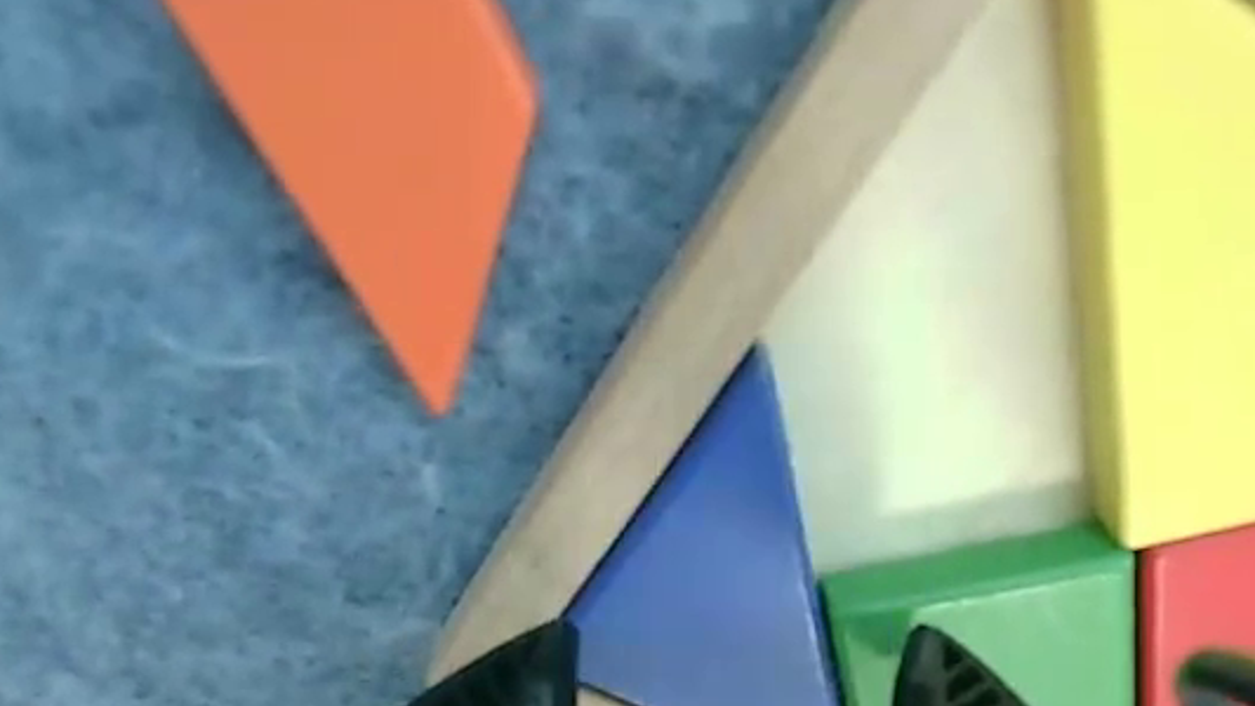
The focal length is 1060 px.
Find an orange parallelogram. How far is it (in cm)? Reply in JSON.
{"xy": [342, 114], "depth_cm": 9.4}
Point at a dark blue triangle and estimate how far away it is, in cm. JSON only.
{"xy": [719, 573], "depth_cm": 12.0}
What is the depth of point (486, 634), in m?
0.12
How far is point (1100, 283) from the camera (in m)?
0.10
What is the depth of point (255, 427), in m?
0.12
